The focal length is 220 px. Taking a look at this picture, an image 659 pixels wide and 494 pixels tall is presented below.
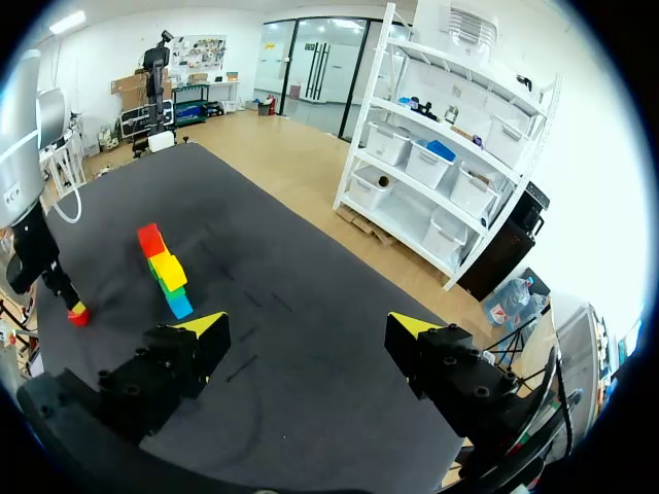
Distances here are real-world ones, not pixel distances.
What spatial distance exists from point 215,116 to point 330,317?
3966 mm

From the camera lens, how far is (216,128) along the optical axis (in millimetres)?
2674

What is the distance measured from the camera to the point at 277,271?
37.5 cm

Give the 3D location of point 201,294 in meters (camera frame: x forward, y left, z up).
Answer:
(0.308, 0.184, -0.088)

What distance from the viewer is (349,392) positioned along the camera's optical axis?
24.5 centimetres

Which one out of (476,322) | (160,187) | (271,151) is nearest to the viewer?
(160,187)

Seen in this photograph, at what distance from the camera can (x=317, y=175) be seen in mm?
2121

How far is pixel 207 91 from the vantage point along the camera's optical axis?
8.212 feet

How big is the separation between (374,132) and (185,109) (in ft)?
9.444

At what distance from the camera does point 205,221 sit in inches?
16.75

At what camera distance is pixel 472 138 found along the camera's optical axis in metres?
0.921

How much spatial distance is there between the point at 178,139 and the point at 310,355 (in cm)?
304.0

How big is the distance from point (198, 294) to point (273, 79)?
4217mm

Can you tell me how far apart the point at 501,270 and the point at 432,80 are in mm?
1486

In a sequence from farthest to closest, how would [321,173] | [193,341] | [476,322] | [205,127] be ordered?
[205,127]
[321,173]
[476,322]
[193,341]

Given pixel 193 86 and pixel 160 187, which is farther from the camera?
pixel 193 86

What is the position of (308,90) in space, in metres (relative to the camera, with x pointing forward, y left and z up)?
(3.010, 0.125, 2.502)

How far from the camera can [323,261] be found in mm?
412

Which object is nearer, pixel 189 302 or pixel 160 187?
pixel 189 302

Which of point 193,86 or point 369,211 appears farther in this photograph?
point 193,86

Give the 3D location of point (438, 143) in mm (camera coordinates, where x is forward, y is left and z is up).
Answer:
(1214, -835, 660)

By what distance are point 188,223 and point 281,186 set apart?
59.59 inches

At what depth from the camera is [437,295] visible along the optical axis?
51.46 inches
